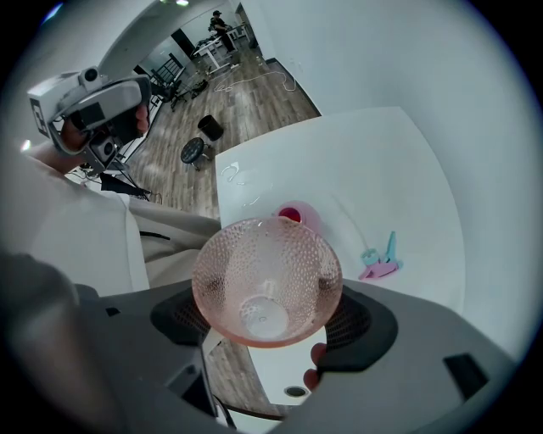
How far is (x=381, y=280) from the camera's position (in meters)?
0.192

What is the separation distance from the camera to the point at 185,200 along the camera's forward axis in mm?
1452

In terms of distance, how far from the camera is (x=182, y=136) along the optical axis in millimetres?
1791

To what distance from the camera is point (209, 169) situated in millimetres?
1420

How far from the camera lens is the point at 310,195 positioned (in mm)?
264

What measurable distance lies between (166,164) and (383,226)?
2.676 metres

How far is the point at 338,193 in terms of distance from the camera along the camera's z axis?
24.7 centimetres

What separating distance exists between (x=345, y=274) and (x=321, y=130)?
1.107ft

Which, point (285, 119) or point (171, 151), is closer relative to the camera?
point (285, 119)

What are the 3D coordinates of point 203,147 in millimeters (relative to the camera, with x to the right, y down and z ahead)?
(-746, -755, 1269)

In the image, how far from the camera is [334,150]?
265 mm

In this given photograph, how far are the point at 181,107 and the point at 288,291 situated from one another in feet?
13.107

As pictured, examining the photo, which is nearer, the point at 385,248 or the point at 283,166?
the point at 385,248

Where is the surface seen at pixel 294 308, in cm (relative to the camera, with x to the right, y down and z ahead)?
(1.5, 5.4, 6.5)

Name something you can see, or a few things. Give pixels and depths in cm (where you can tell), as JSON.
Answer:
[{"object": "pink container", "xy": [292, 215]}, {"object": "pink dimpled cup", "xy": [265, 272], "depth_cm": 7.4}, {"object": "table", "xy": [373, 161], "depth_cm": 23.4}]

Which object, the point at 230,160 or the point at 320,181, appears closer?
the point at 320,181

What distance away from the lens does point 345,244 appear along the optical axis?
227 millimetres

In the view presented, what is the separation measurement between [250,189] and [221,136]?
5.299 feet
